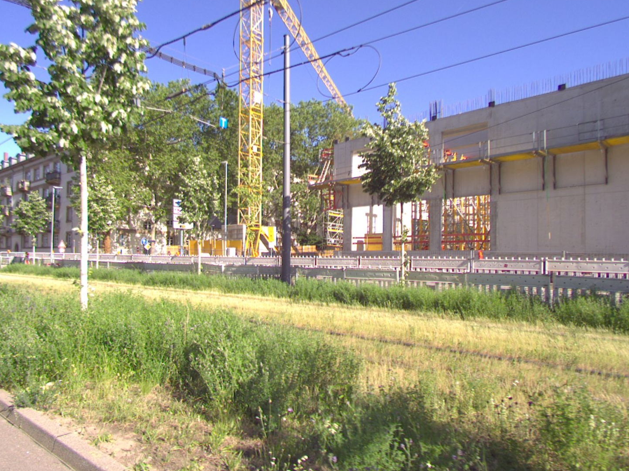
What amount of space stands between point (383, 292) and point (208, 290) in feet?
24.3

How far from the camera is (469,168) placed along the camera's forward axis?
98.6ft

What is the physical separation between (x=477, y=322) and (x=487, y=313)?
0.70 meters

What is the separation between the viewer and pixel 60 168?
55.6 metres

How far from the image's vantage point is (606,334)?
8798mm

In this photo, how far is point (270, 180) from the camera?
55.1 m

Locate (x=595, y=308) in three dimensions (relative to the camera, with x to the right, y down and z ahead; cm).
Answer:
(581, 149, 946)

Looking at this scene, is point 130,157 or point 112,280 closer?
point 112,280

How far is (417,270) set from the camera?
549 inches

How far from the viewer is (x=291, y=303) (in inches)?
530

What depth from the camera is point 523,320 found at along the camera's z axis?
10.2 m

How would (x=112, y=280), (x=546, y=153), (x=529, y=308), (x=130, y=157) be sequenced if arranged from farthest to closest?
(x=130, y=157), (x=546, y=153), (x=112, y=280), (x=529, y=308)

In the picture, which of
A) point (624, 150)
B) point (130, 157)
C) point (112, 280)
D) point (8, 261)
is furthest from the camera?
point (130, 157)

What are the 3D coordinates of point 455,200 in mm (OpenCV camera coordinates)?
(11186, -2733, 35716)

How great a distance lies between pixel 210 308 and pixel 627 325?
9.25 meters

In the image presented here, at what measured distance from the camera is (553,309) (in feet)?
35.1

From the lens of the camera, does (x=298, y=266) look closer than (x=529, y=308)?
No

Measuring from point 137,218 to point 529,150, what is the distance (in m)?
48.7

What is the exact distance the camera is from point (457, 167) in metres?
30.1

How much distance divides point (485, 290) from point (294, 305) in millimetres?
5607

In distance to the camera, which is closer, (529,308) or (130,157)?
(529,308)

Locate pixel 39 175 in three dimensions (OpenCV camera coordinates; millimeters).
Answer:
(-39279, -8365, 59975)

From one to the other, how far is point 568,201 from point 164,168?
1529 inches
